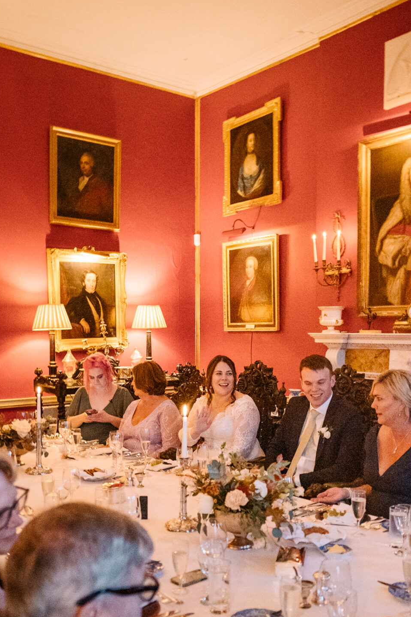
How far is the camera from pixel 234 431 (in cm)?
414

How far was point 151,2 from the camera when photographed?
600 cm

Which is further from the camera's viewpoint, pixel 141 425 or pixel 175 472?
pixel 141 425

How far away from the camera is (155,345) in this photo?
7.57 meters

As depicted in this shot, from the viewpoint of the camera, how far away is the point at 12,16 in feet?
20.5

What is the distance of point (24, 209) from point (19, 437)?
10.9 ft

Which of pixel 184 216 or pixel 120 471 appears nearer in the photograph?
pixel 120 471

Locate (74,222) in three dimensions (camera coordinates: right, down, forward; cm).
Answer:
(-143, -92, 693)

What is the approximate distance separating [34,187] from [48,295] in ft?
3.69

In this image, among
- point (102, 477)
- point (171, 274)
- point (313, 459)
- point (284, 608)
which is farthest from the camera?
point (171, 274)

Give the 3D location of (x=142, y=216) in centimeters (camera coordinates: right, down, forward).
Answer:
(-75, -107, 757)

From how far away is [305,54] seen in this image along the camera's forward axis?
6.72 meters

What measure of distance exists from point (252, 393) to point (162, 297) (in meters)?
3.34

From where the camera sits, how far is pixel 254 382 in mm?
4599

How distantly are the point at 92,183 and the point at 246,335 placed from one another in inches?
95.6

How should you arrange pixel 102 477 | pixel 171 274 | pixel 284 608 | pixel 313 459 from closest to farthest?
pixel 284 608 → pixel 102 477 → pixel 313 459 → pixel 171 274

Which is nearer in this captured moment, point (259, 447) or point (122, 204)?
point (259, 447)

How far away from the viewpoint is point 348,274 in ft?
19.7

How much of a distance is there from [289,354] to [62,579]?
5.83 meters

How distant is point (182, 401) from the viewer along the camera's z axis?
17.8 feet

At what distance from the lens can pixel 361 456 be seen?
379 cm

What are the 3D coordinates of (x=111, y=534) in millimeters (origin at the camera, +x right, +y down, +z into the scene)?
(-162, 390, 1021)

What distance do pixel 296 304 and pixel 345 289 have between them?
72 cm
